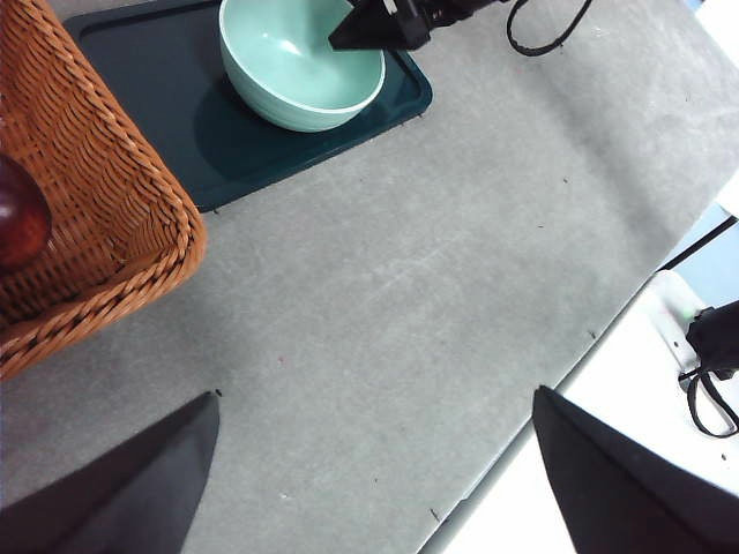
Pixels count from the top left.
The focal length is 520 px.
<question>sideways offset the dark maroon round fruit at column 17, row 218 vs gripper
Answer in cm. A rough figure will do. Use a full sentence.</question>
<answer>The left/right gap between the gripper fingers and the dark maroon round fruit at column 17, row 218 measures 17 cm left.</answer>
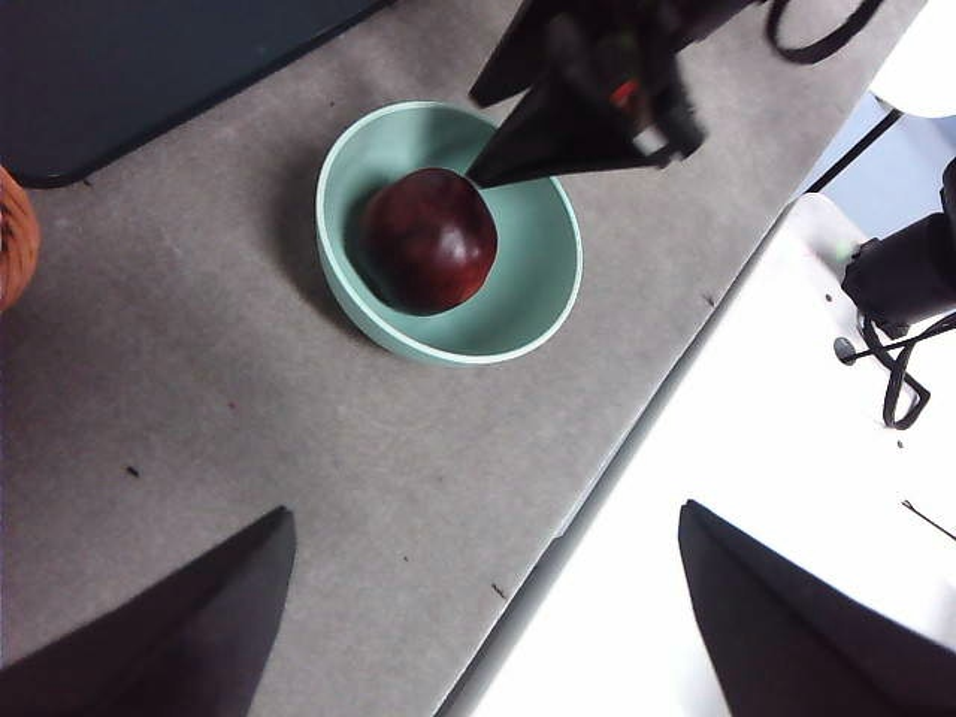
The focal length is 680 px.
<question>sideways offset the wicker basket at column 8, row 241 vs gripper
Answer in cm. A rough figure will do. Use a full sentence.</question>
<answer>The left/right gap between the gripper fingers and the wicker basket at column 8, row 241 measures 15 cm left.</answer>
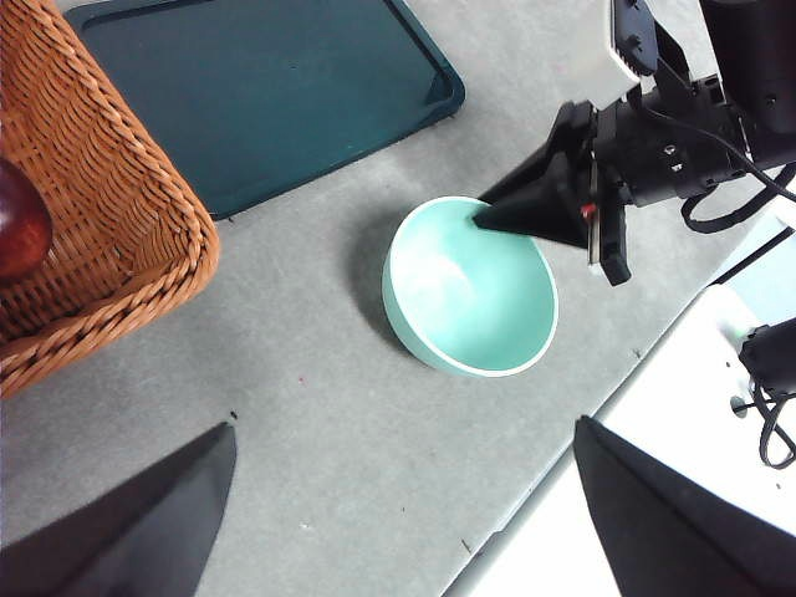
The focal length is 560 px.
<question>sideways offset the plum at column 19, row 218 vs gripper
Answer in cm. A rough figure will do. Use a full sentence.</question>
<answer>The left/right gap between the gripper fingers and the plum at column 19, row 218 measures 17 cm left.</answer>
